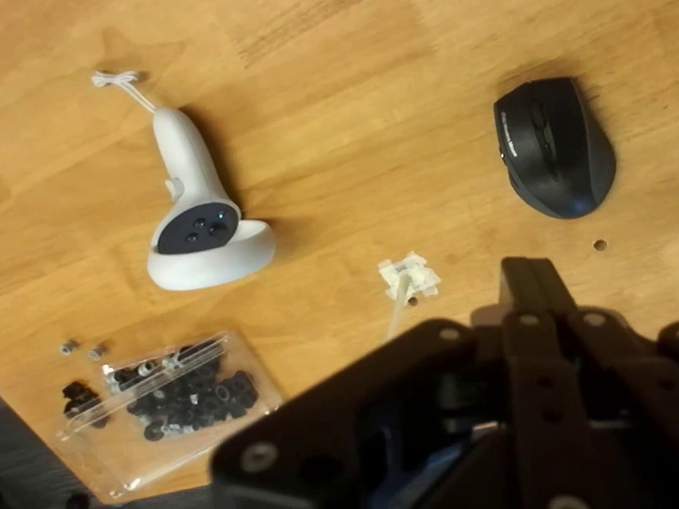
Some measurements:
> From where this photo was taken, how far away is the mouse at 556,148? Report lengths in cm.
36.2 centimetres
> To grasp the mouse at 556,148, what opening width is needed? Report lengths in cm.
6.6 centimetres
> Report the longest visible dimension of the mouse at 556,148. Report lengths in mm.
98 millimetres
